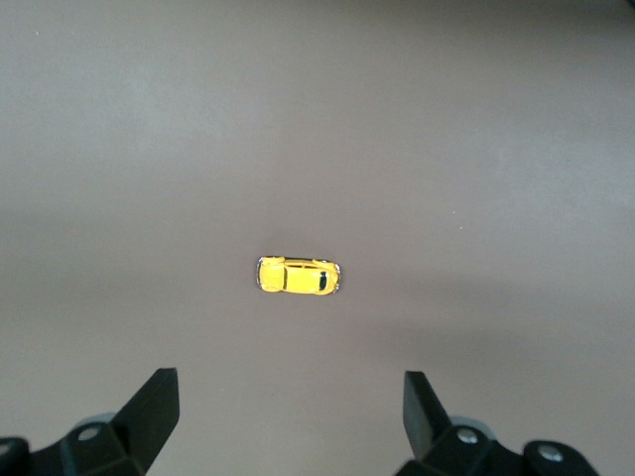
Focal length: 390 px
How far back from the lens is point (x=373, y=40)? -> 48.3 centimeters
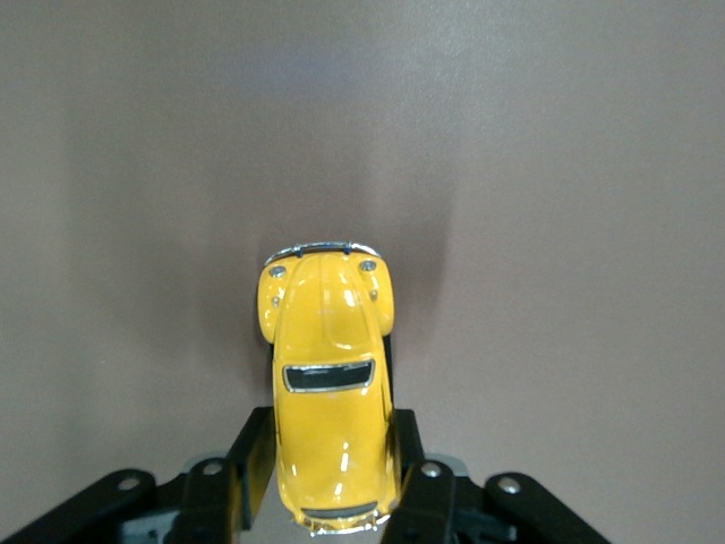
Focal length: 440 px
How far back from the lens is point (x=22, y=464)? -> 16.1 centimeters
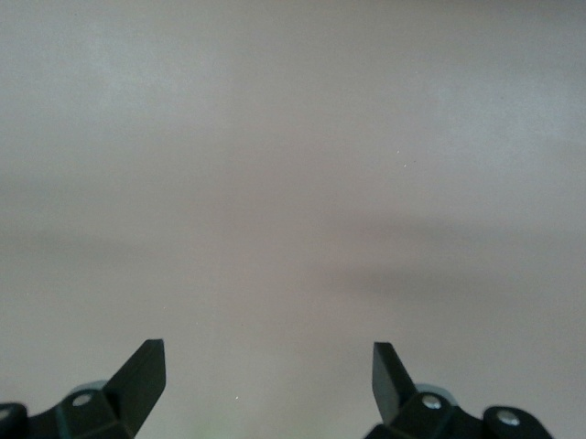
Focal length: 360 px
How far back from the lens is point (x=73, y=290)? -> 55.5 centimeters
